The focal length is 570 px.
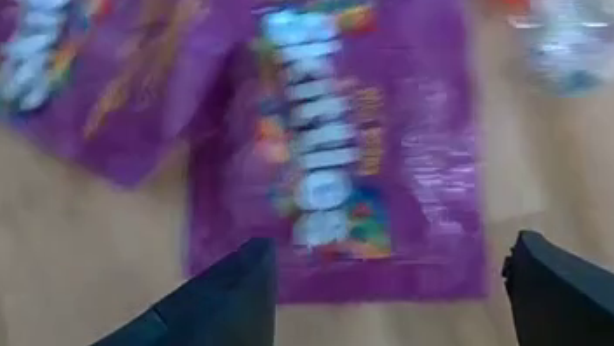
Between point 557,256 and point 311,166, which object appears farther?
point 311,166

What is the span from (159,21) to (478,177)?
0.088 metres

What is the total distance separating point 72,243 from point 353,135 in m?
0.074

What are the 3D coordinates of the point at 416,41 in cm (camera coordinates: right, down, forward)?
(2.7, -3.3, 14.0)

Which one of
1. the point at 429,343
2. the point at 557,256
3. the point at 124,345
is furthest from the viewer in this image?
the point at 429,343

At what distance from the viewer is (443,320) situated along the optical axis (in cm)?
13.3

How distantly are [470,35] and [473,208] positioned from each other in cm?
4.5

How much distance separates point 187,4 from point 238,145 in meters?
0.039

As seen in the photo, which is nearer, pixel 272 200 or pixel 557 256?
pixel 557 256

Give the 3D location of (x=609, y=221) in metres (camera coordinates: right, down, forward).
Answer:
(0.073, 0.012, 0.133)

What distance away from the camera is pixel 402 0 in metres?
0.142

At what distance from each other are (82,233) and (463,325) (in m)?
0.095

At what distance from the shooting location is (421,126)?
0.451 feet

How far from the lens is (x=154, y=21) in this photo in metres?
0.145

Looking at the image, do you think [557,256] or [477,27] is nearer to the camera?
[557,256]

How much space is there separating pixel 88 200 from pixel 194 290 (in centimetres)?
7.7

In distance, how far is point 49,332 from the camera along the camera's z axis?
0.464ft

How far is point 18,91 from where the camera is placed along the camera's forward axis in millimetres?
150

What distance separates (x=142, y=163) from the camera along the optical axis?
0.142 m

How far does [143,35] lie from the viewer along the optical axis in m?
0.146

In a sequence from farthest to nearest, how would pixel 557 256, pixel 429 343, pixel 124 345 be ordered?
1. pixel 429 343
2. pixel 557 256
3. pixel 124 345

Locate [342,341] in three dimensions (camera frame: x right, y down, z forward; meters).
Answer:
(0.009, 0.040, 0.134)

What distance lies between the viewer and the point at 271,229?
135 mm
